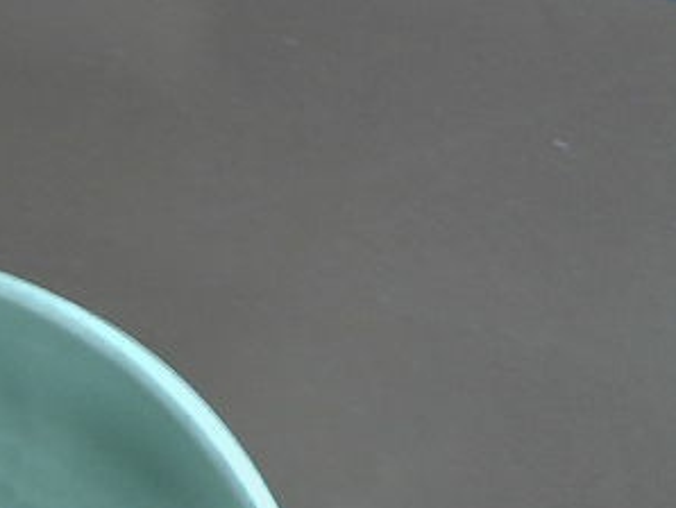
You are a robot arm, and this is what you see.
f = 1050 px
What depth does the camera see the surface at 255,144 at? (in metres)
0.220 m

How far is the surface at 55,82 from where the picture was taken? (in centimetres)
22.1 cm

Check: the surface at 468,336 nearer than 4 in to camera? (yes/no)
no

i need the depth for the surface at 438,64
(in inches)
8.6 in

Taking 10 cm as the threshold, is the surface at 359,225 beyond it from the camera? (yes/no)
yes

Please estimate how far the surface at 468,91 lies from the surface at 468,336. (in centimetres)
5.0 cm

